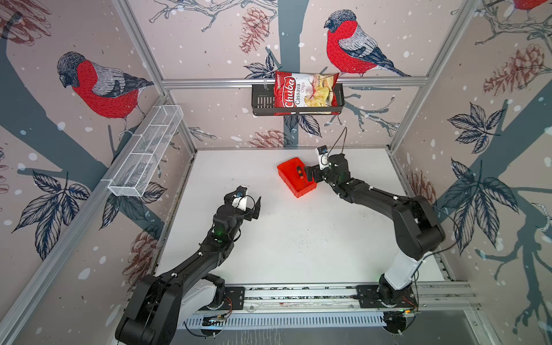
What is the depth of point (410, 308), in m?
0.723
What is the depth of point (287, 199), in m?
1.039
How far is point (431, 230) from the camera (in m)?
0.500
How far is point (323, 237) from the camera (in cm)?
90.1
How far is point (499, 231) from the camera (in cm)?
65.8
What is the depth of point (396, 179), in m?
1.093
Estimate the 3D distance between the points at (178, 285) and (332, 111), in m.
0.811
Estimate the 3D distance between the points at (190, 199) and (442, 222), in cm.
115.6
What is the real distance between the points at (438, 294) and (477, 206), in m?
0.349
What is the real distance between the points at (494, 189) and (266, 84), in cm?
89.8
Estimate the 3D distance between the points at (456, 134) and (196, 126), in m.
1.203
